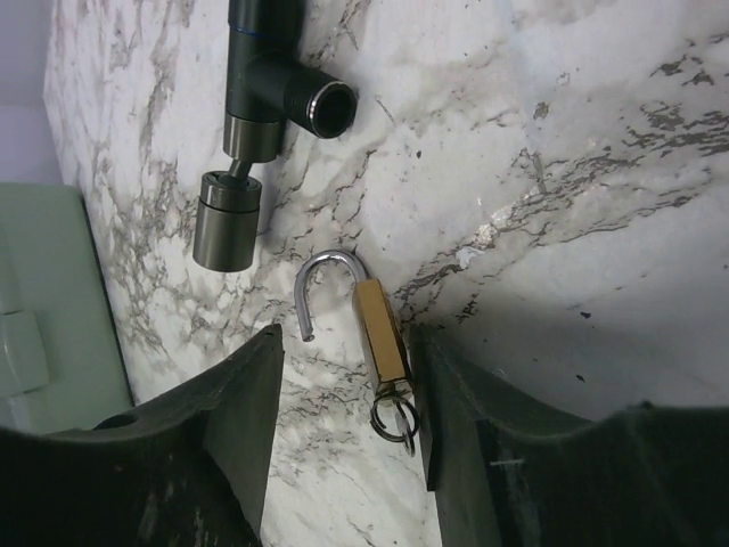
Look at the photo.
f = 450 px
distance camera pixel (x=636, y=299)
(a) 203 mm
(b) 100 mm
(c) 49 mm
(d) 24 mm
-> (b)
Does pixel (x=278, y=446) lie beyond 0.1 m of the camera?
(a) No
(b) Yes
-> (b)
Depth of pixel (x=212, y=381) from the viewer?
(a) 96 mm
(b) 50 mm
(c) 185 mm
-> (a)
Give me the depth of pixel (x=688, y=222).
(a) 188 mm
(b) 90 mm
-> (b)
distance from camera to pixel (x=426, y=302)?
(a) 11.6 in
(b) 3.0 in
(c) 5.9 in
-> (c)
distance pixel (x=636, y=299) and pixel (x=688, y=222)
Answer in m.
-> 0.020 m.
